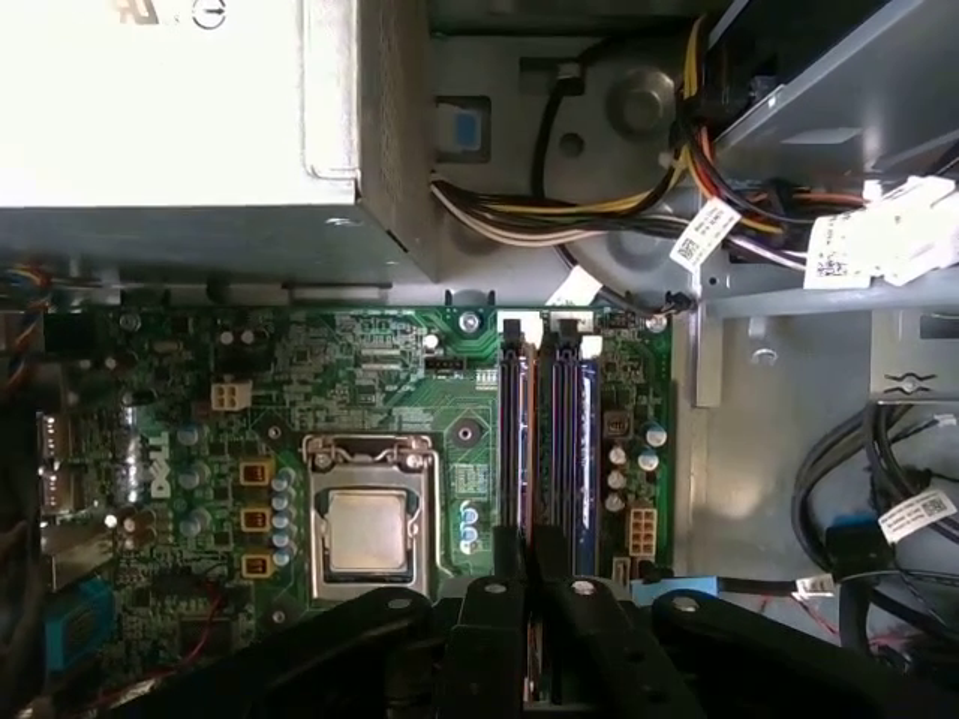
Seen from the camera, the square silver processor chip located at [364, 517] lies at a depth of 23.0 cm.
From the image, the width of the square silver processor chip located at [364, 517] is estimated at 3.1 cm.
